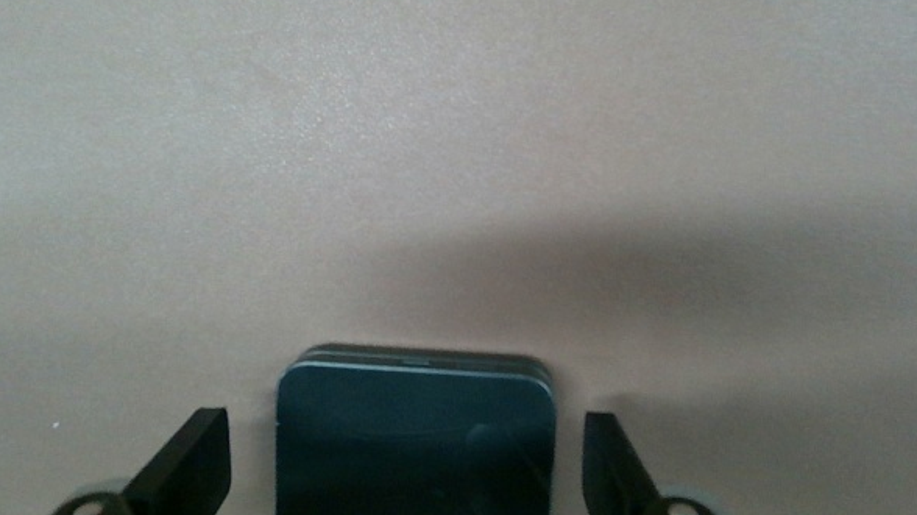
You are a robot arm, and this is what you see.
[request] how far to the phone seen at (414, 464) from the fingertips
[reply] About 1.1 cm straight-line.
